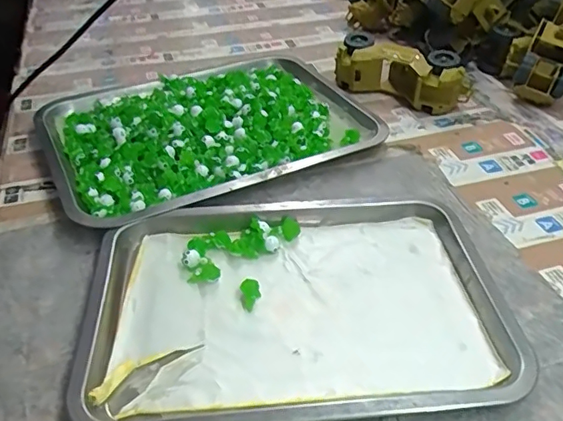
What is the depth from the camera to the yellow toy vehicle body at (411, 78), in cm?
66.0
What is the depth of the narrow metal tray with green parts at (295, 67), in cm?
60.1
